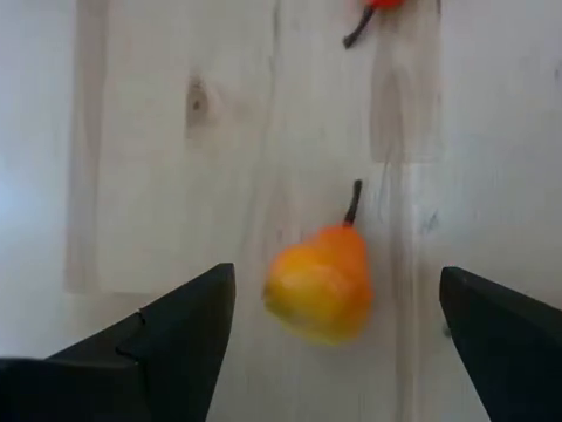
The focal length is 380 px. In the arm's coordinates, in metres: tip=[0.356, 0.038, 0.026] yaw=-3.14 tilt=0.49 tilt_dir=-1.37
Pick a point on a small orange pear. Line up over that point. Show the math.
Small orange pear: pixel (321, 285)
Where the gripper would land: (339, 280)
Gap right in the picture ≈ -0.004 m
Gap up in the picture ≈ -0.001 m
Picture right, in the arm's axes = (cos(yaw), sin(yaw)) = (cos(-3.14), sin(-3.14)) = (-1.000, -0.002)
Picture up, in the arm's axes = (-sin(yaw), cos(yaw)) = (0.002, -1.000)
Move = gap right * picture right + gap up * picture up = -0.004 * (-1.000, -0.002) + (-0.001) * (0.002, -1.000) = (0.004, 0.001) m
New position = tip + move = (0.356, 0.038) + (0.004, 0.001) = (0.360, 0.039) m
Length of the move = sqrt(0.004^2 + 0.001^2) = 0.004 m
Lined up already (within 0.02 m)? 0.004 < 0.02, so yes
